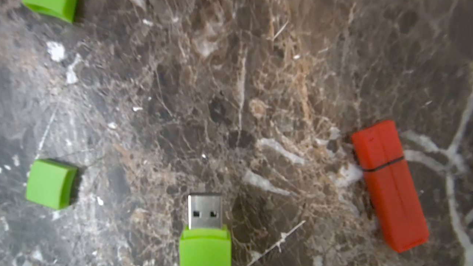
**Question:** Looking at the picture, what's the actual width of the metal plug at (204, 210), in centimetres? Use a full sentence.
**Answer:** Measured across, the metal plug at (204, 210) comes to 1.2 centimetres.

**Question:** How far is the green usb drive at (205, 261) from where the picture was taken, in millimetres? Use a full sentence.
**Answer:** The z-distance from the camera to the green usb drive at (205, 261) is 87 millimetres.

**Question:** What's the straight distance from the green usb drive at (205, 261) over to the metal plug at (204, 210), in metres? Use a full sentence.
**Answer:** Measured point to point, the green usb drive at (205, 261) and the metal plug at (204, 210) are 0.017 metres apart.

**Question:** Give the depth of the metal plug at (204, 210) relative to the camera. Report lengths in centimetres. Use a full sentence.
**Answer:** The distance between the lens and the metal plug at (204, 210) is 8.7 centimetres.

